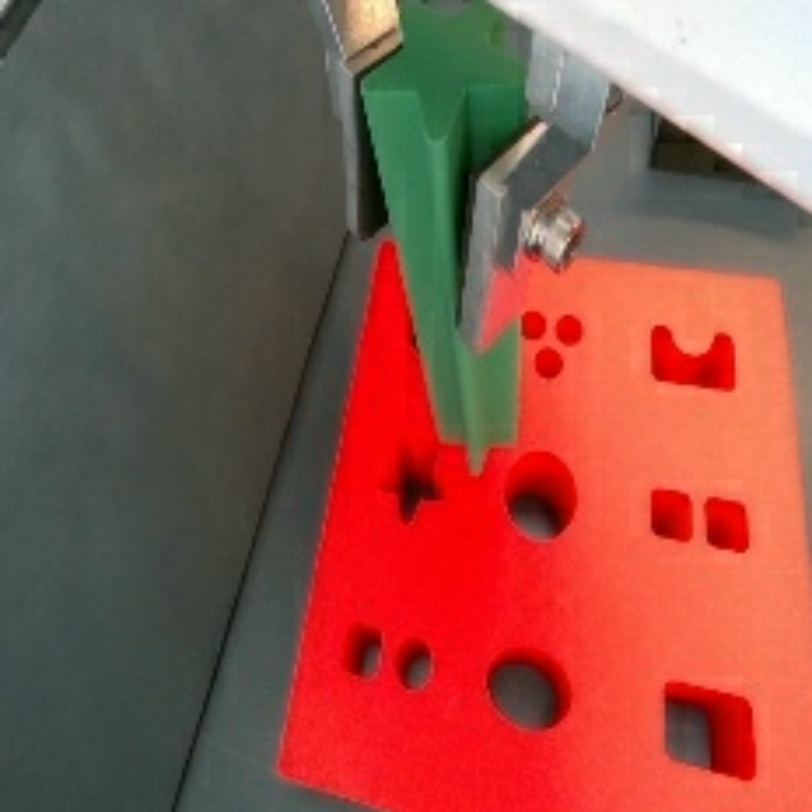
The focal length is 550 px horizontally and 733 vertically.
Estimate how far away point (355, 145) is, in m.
0.138
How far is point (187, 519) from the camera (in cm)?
31.3
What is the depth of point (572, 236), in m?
0.111
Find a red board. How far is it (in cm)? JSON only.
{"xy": [666, 579], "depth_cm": 25.4}
